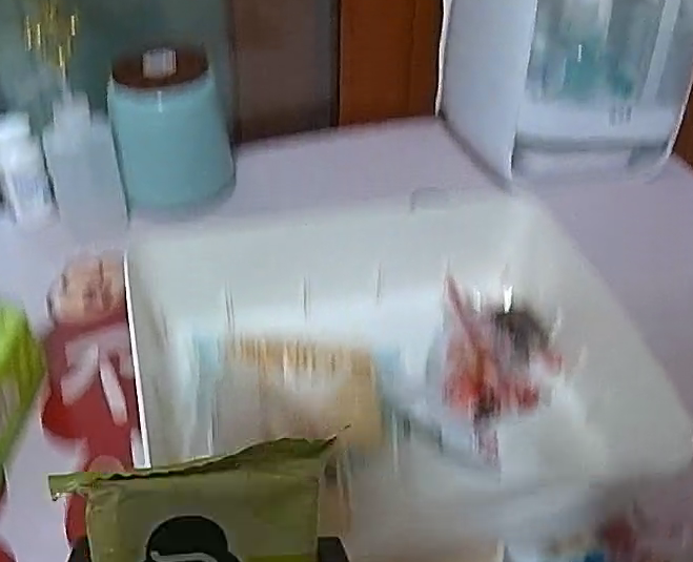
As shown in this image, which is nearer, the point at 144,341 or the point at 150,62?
the point at 144,341

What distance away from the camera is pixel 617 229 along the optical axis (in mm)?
646

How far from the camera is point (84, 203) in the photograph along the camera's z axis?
0.544 metres

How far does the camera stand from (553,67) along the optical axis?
0.591 meters

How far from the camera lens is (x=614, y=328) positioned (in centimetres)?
41.8

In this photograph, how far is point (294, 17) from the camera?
667 mm

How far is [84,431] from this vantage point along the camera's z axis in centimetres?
41.1

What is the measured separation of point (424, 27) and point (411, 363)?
1.391 ft

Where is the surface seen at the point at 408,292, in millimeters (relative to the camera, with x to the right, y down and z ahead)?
(51, 9, 527)

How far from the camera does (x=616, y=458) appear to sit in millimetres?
414

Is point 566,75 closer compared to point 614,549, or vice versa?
point 614,549

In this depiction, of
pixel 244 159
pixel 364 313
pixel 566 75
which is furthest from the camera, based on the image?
pixel 244 159

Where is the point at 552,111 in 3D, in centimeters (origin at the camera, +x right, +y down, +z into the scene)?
(20.2, -16.5, 59.0)

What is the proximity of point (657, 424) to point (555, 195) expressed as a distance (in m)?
0.349

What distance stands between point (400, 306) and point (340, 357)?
0.100 metres

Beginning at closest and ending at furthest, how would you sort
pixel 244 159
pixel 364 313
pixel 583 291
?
pixel 583 291 → pixel 364 313 → pixel 244 159

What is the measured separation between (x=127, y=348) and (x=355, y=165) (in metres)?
0.325

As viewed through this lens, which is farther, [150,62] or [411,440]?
[150,62]

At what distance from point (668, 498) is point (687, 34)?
46.8 centimetres

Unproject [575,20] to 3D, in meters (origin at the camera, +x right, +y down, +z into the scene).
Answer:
(0.236, -0.261, 0.580)

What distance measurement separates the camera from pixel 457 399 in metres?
0.399

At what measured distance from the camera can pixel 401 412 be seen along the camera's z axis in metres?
0.412

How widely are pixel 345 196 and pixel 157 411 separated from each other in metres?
0.339
